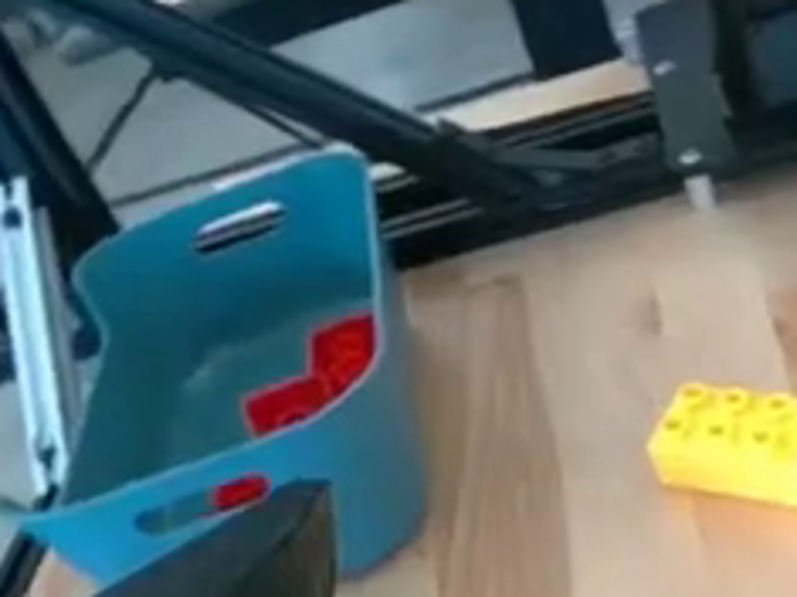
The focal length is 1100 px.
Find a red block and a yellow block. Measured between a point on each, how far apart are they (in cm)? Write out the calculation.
Red block: at (347, 340), depth ~ 47.6 cm
Yellow block: at (744, 442), depth ~ 36.1 cm
Offset across the image ~ 15.4 cm
Depth offset = 47.6 - 36.1 = 11.5 cm
Straight-line distance = sqrt(offset across the image**2 + depth offset**2) = sqrt(15.4**2 + 11.5**2) = 19.2 cm
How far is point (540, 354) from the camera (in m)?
0.469
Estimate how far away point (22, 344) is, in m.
0.515
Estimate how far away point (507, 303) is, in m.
0.509
